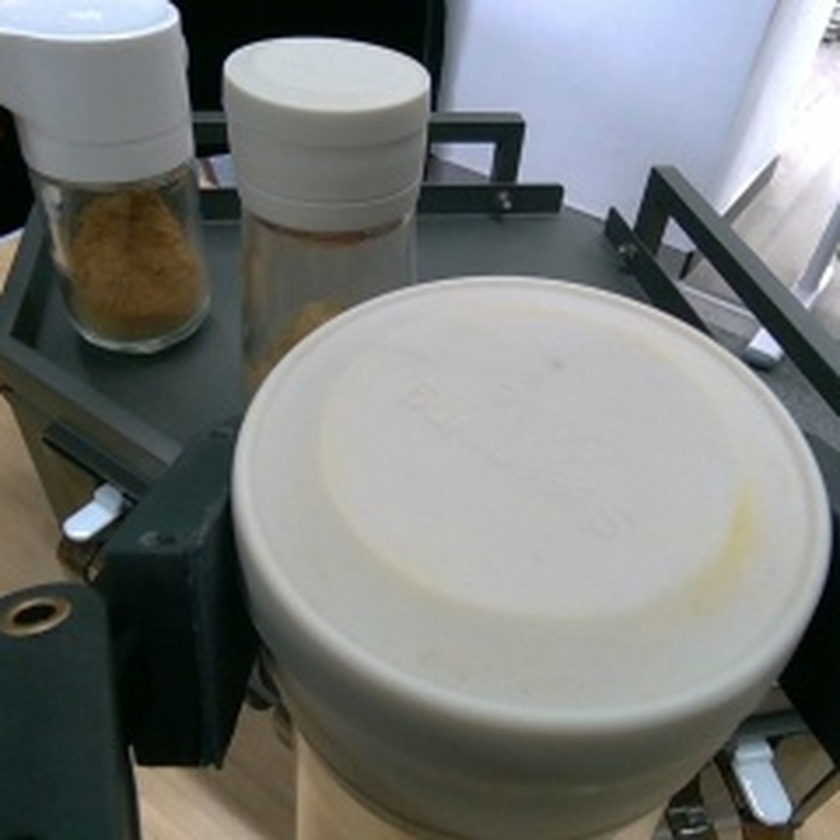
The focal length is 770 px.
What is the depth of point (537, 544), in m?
0.067
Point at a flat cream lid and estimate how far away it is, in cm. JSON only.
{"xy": [323, 166], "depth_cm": 19.2}
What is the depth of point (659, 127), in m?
1.813
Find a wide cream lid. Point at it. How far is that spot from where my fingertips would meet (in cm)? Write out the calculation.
Where the fingertips would meet: at (490, 466), depth: about 11.2 cm
Wide cream lid: at (530, 526), depth: about 6.8 cm
Forward = object depth - fingertip depth = 6.8 - 11.2 = -4.4 cm
Right of the fingertips: about 0.0 cm
Down from the fingertips: about 0.3 cm
Distance = sqrt(forward^2 + right^2 + down^2) = sqrt((-4.4)^2 + 0.0^2 + 0.3^2) = 4.4 cm
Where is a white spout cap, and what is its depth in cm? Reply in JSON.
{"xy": [110, 166], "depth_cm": 24.6}
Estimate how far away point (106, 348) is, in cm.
30.0
